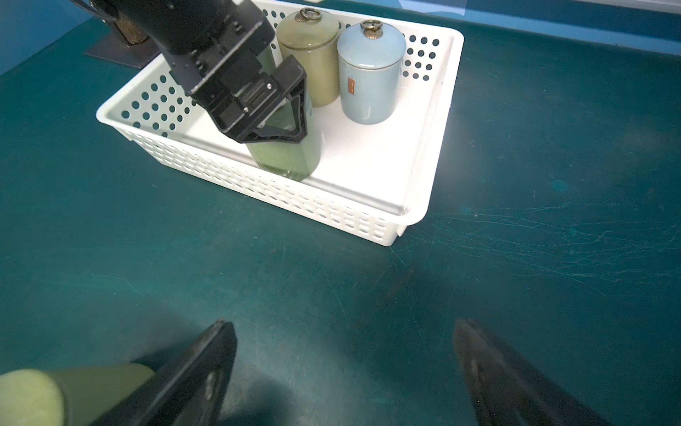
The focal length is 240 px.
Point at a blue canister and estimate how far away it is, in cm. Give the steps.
Position in the image: (372, 43)
Edge pixels: (339, 72), (399, 72)
Size in pixels = 399 − 339 = 60 px
Actual size ≈ 7.1 cm
Depth = focal length × actual size / size in pixels = 240 × 7.1 / 60 = 28.4 cm
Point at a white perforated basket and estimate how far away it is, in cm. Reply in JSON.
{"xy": [365, 192], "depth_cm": 29.1}
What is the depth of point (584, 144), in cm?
31.4
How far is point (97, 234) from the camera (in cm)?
27.4
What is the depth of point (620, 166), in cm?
29.8
